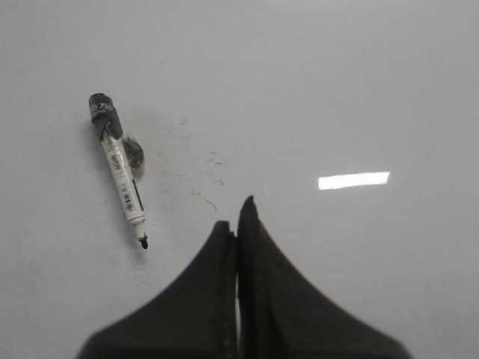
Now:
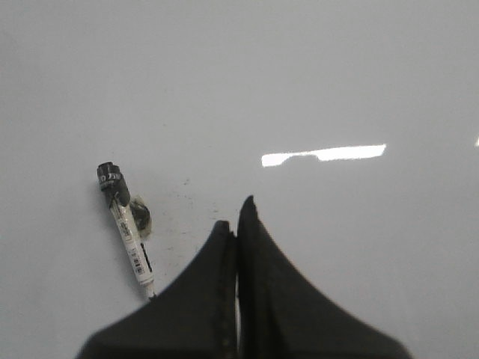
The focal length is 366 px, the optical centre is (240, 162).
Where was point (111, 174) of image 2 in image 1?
[102, 104]
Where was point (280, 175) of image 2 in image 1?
[282, 115]
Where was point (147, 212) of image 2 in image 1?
[141, 151]
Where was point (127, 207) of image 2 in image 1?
[119, 141]
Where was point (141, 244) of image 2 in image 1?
[133, 181]
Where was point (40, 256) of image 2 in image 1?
[23, 197]
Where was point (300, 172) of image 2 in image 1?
[304, 112]
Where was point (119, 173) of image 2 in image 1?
[111, 106]
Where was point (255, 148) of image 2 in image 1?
[256, 87]
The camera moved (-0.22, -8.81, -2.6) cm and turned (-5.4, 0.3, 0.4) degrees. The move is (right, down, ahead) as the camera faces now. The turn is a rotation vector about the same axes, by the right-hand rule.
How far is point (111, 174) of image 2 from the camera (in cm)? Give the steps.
In image 1: (102, 104)
Lens distortion: small
Corrected for the turn = (102, 104) rotated by (5.4, -0.3, -0.4) degrees = (97, 69)
Shift in y = 69 − 174 = -105 px
Pixels from centre = 69 − 162 = -93 px
Depth = (focal length × move down − pixels from centre × move ahead) / shift = (366 × (-8.81) − (-93) × (-2.6)) / (-105) = (-3224.46 − 241.8) / (-105) = -3466.26 / (-105) = 33.0 cm
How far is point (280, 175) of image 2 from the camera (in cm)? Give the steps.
In image 1: (282, 115)
Lens distortion: small
Corrected for the turn = (282, 115) rotated by (5.4, -0.3, -0.4) degrees = (280, 79)
Shift in y = 79 − 175 = -96 px
Pixels from centre = 79 − 162 = -83 px
Depth = (focal length × move down − pixels from centre × move ahead) / shift = (366 × (-8.81) − (-83) × (-2.6)) / (-96) = (-3224.46 − 215.8) / (-96) = -3440.26 / (-96) = 35.8 cm
